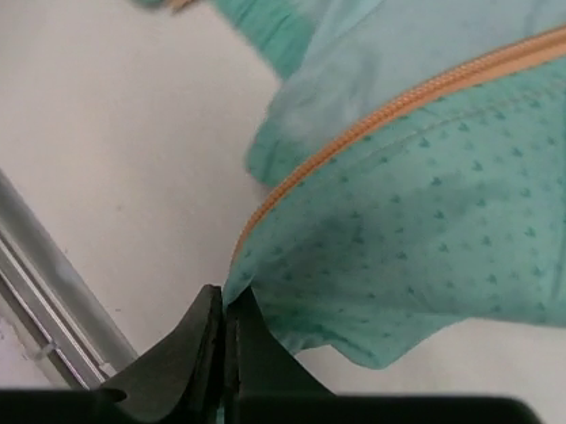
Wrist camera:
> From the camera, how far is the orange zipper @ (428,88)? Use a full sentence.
The camera sees the orange zipper @ (428,88) at a depth of 18.6 cm.
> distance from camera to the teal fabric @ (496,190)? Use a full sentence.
The teal fabric @ (496,190) sits 18.8 cm from the camera.
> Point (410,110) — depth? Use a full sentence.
The depth of point (410,110) is 18.6 cm.
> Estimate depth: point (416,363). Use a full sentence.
The range from the camera to point (416,363) is 21.3 cm.
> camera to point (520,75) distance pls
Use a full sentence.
From the viewpoint of this photo, point (520,75) is 18.6 cm away.
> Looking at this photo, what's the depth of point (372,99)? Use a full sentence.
The depth of point (372,99) is 19.4 cm.
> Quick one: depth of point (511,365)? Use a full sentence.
The camera depth at point (511,365) is 20.6 cm.
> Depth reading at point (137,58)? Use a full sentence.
The distance between the camera and point (137,58) comes out to 21.4 cm.
